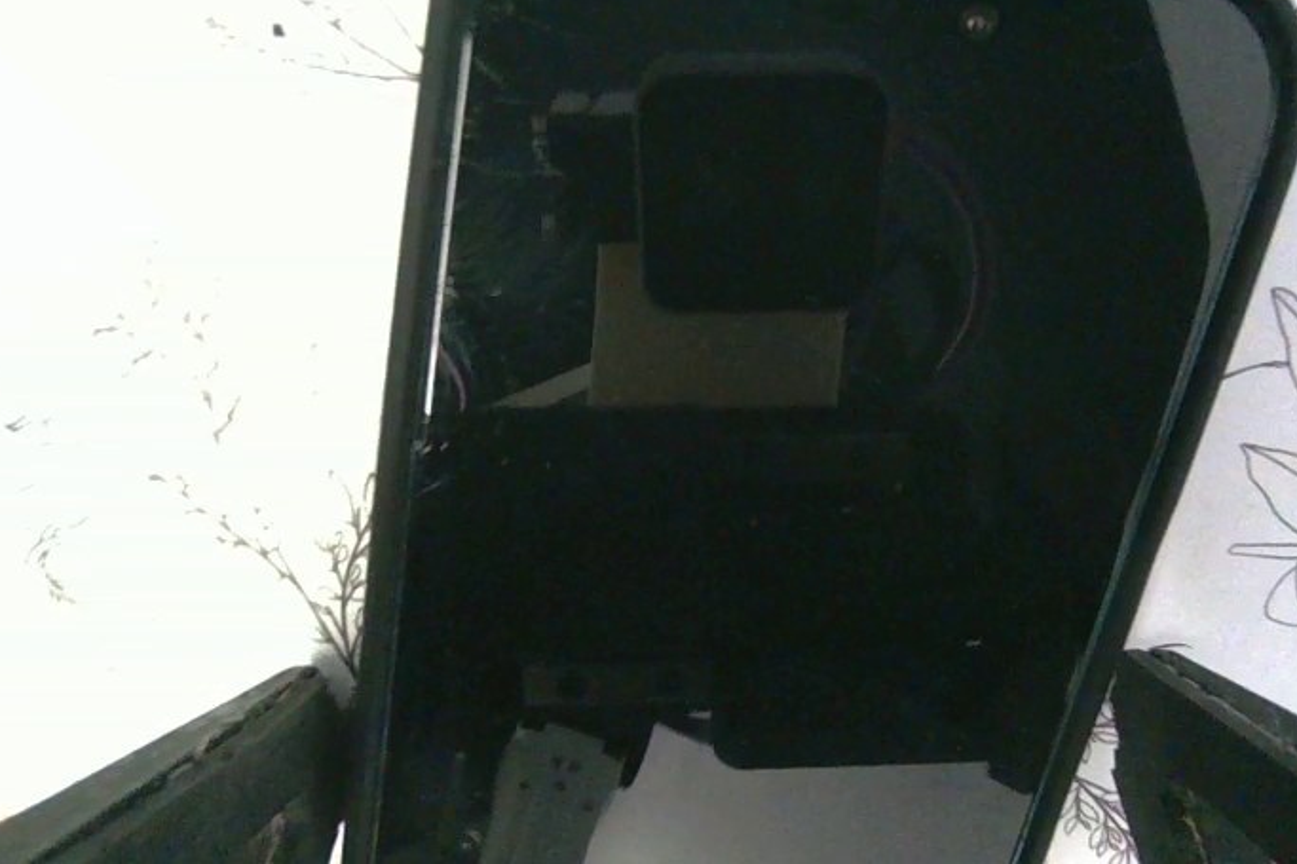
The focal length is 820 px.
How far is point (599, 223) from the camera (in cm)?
8.1
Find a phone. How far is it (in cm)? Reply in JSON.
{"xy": [845, 198], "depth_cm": 8.1}
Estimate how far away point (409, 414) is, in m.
0.09
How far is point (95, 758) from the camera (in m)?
0.10
